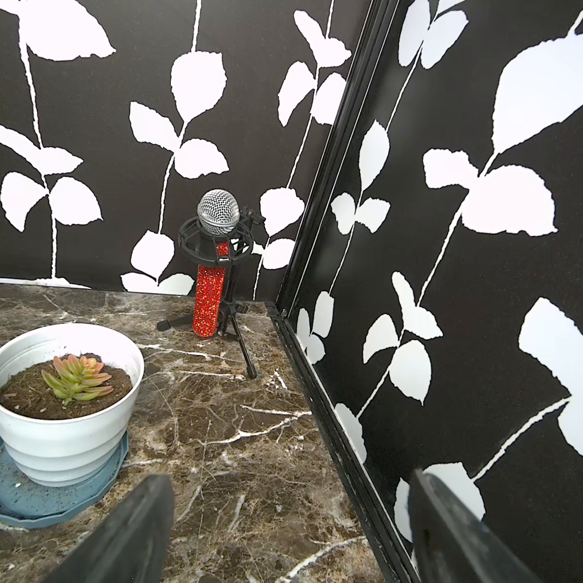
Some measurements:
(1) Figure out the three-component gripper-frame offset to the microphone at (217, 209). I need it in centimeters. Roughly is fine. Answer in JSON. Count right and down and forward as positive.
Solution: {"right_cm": -8, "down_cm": 0, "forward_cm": 33}
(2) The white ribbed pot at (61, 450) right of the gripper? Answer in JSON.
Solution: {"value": false}
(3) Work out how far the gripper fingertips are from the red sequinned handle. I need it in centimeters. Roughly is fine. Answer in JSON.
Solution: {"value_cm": 45}
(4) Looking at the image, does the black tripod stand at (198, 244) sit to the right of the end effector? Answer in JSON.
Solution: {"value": false}
